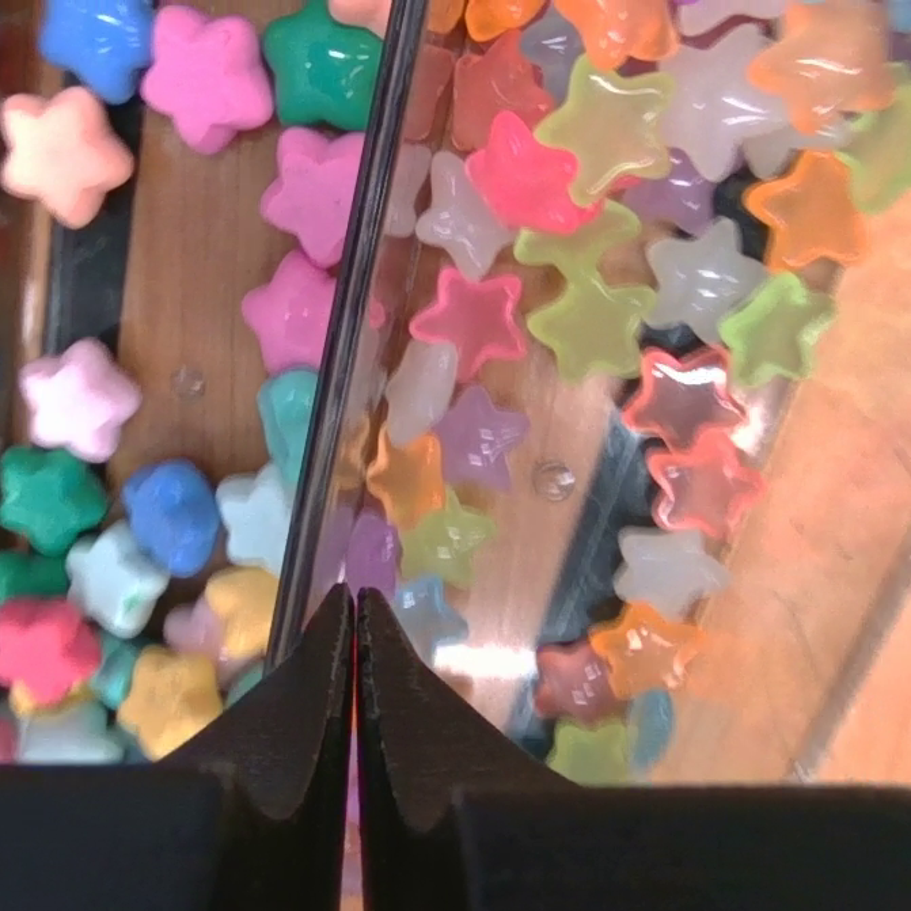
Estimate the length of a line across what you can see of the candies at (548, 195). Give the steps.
True span ≈ 2.2 cm
Opposite edges: (479, 149), (587, 222)
Span in the image = √((587 - 479)² + (222 - 149)²) = 130 px
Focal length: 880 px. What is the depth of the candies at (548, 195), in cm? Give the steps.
Depth = focal length × true span / span in the image = 880 × 2.2 / 130 = 14.9 cm
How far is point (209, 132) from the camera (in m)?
0.15
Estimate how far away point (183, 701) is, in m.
0.18
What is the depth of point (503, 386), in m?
0.17
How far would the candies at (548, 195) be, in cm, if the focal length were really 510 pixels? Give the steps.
Depth = focal length × true span / span in the image = 510 × 2.2 / 130 = 8.6 cm
